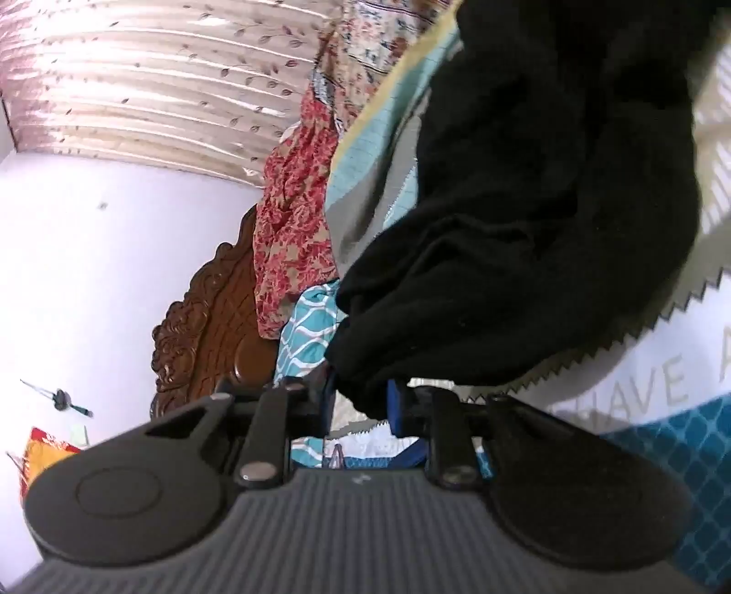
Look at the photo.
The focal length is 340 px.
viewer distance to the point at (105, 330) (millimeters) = 1215
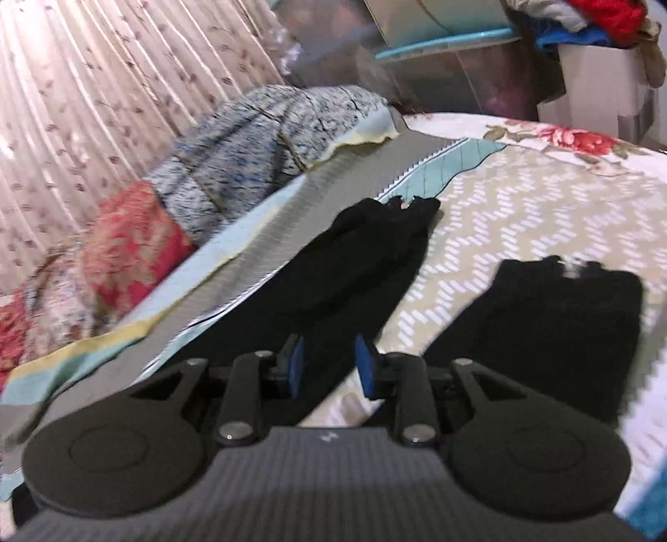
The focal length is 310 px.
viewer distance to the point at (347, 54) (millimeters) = 712
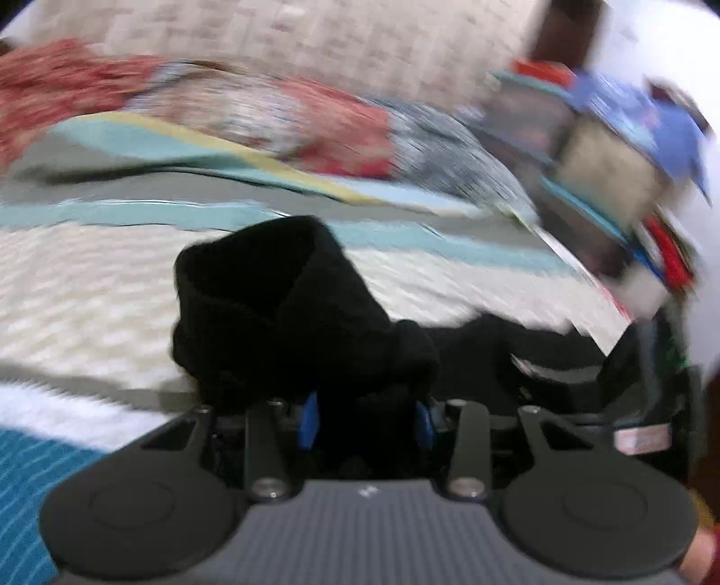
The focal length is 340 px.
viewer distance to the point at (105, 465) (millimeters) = 53
